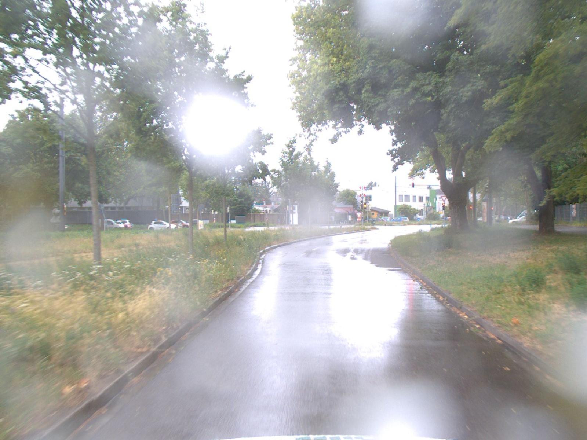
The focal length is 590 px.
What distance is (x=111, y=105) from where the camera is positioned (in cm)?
1136

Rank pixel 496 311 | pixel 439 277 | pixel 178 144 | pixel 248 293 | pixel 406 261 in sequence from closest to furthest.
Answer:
pixel 496 311, pixel 248 293, pixel 439 277, pixel 178 144, pixel 406 261

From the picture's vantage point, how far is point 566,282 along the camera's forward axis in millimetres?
8982

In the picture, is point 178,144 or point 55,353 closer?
point 55,353

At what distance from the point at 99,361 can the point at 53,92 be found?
18.1 ft

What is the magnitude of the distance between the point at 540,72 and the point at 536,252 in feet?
20.2

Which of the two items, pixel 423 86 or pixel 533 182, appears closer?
pixel 423 86

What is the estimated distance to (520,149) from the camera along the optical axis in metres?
17.0

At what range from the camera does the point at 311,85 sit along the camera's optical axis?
84.5 feet

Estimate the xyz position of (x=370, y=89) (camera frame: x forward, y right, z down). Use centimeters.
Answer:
(2003, 261, -422)

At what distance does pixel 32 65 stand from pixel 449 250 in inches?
626

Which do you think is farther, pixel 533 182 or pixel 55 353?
pixel 533 182

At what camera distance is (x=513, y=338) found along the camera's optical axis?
7339mm

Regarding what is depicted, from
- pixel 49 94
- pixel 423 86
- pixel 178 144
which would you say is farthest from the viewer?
pixel 423 86

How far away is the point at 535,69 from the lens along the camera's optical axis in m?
11.1

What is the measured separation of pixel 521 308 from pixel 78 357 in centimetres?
652

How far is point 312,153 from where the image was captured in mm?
49673

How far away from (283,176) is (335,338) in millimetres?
36329

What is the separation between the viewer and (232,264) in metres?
15.5

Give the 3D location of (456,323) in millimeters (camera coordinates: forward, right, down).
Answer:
(8840, 2458, 1489)

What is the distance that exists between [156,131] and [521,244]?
11929 millimetres

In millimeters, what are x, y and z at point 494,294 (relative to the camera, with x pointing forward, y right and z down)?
(10555, 3614, 1275)

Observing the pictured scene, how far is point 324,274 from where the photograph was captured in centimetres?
1617
